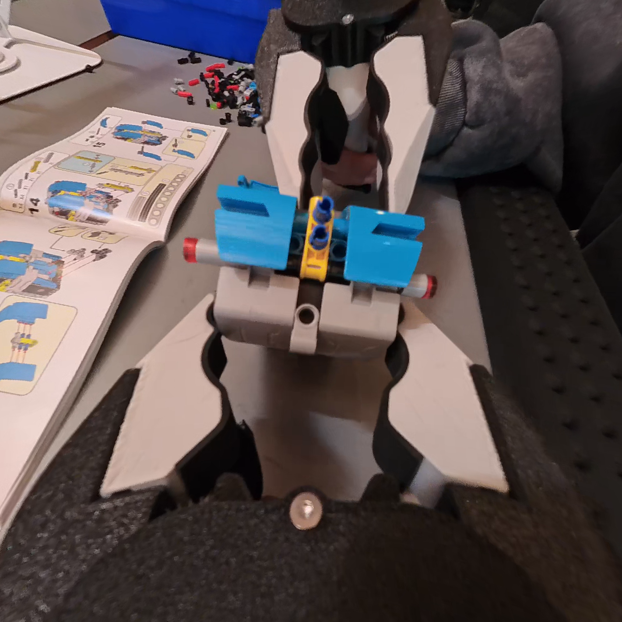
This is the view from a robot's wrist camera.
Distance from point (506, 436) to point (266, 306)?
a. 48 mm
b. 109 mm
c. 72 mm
c
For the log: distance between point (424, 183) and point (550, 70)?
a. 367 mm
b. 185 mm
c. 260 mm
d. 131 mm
d
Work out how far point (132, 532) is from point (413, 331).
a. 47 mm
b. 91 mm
b
